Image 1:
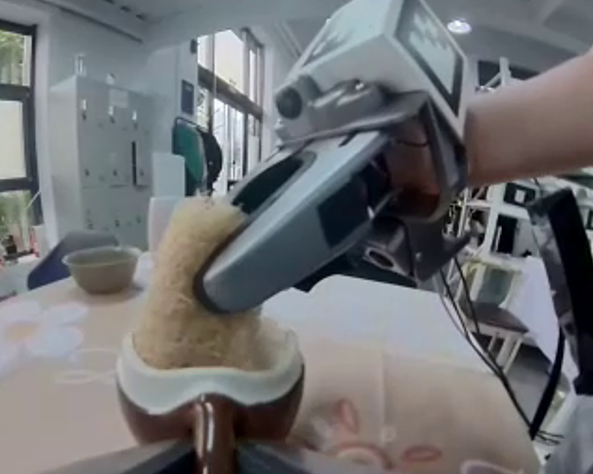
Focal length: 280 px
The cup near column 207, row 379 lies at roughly 10 centimeters from the camera.
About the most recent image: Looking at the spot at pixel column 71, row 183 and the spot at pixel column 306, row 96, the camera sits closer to the spot at pixel column 306, row 96.
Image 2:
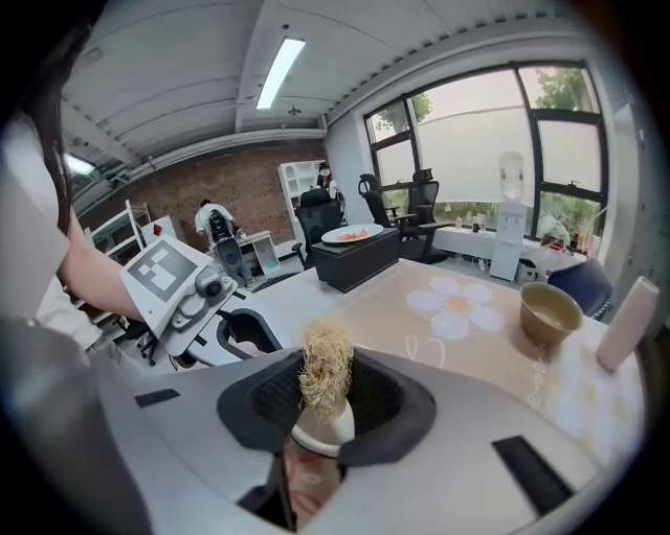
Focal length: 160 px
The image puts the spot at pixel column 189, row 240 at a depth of 224 centimeters.
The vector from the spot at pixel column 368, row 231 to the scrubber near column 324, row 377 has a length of 34 centimeters.
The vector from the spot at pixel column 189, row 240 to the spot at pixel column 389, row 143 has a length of 390 centimeters.
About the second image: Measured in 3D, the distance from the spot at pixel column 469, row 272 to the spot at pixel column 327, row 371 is 223 centimeters.
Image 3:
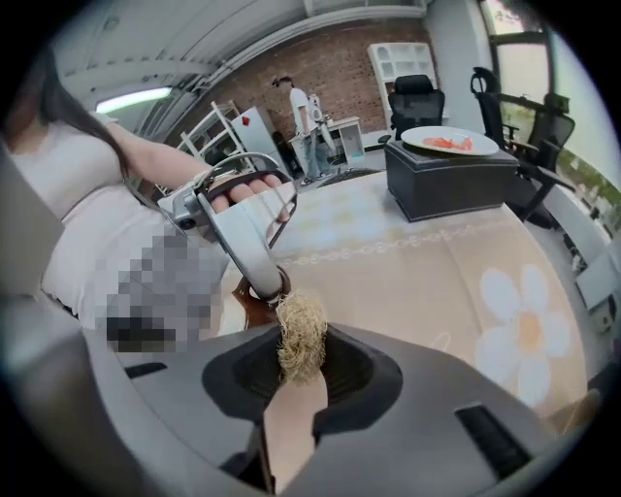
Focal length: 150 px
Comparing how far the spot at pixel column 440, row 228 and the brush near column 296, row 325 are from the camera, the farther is the spot at pixel column 440, row 228.
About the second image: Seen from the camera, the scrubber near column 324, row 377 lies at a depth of 8 centimeters.
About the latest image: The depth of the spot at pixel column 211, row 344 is 6 centimeters.
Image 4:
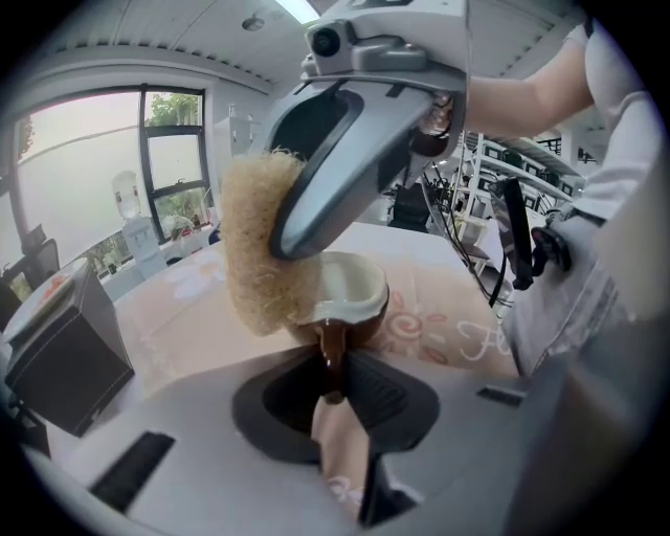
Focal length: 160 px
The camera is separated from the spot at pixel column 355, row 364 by 7 centimeters.
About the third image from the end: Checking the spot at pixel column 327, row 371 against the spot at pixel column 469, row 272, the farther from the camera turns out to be the spot at pixel column 469, row 272.
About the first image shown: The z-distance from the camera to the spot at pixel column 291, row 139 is 18 centimeters.
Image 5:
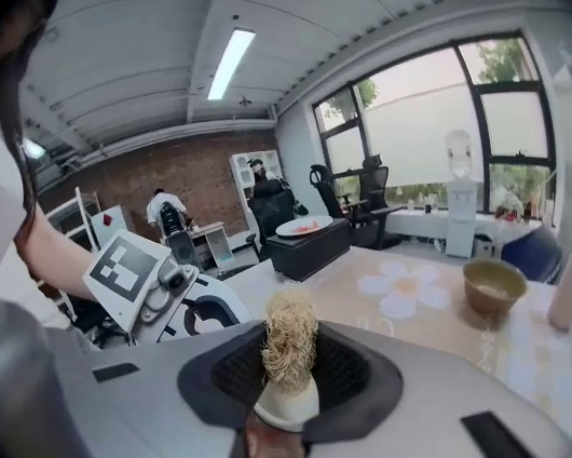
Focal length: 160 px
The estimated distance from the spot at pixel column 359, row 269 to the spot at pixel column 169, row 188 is 328 centimeters.
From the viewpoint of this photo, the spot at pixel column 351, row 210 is 169 centimeters away.
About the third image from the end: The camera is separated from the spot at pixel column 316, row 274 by 21 centimeters.
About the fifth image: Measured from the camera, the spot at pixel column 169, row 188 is 258 centimeters away.
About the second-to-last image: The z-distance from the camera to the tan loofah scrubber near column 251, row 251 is 8 centimeters.
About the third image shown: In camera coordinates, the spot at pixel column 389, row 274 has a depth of 17 centimeters.
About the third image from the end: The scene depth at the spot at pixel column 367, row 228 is 23 centimeters.
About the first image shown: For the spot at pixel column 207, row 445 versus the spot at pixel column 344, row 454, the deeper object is the spot at pixel column 344, row 454.
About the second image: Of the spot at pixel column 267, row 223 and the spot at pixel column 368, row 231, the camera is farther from the spot at pixel column 267, row 223.
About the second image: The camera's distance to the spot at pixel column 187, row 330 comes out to 12 centimeters.
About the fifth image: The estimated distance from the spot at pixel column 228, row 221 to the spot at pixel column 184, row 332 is 324 centimeters.
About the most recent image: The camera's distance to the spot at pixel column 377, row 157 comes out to 194 centimeters.
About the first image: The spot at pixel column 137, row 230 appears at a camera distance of 236 centimeters.
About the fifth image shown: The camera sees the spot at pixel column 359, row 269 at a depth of 35 centimeters.
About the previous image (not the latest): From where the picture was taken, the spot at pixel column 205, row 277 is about 24 centimeters away.
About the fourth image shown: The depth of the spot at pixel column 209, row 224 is 206 centimeters.
